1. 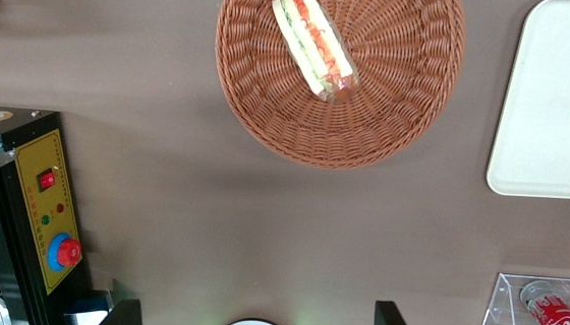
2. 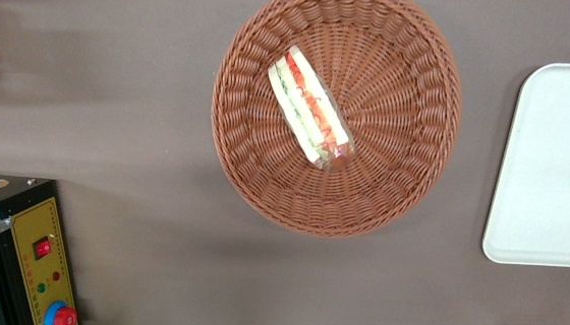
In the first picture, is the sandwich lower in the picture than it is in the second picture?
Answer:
no
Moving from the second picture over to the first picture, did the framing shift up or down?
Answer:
down
